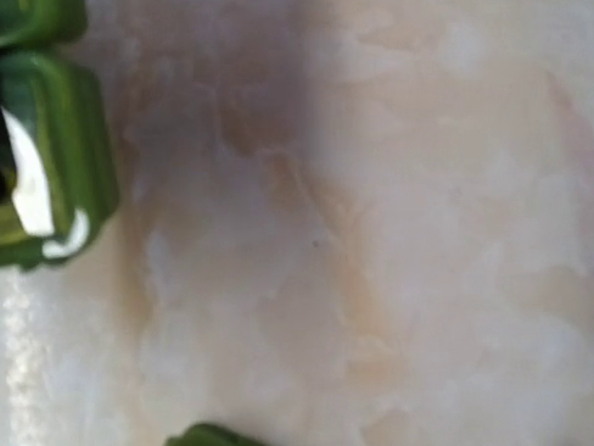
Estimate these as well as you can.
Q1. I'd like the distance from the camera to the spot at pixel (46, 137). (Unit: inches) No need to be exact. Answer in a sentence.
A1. It's roughly 3 inches from the lens.

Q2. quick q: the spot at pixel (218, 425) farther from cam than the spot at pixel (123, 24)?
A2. no

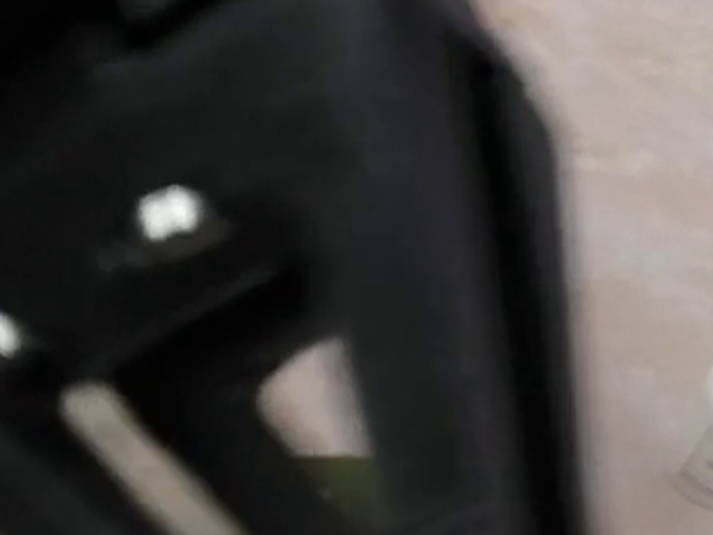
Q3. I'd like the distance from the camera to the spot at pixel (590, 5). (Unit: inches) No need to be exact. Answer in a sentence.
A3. It's roughly 23 inches from the lens.

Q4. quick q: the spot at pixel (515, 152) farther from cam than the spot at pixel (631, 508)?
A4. no

